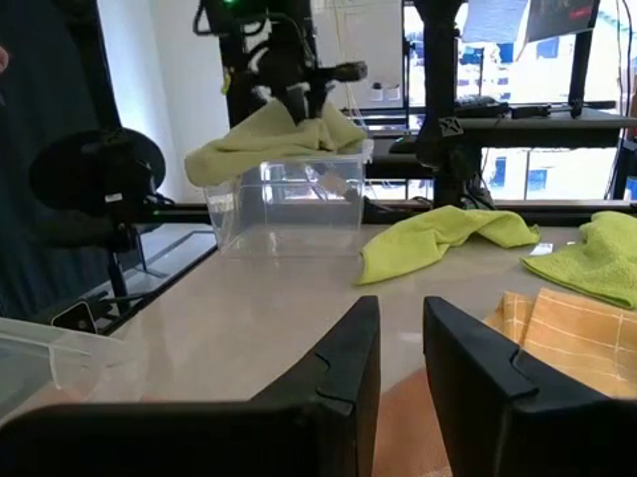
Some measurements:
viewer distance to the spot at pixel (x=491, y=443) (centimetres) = 6.1
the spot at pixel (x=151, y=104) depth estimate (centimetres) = 357.1
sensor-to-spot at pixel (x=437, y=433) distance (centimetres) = 29.0
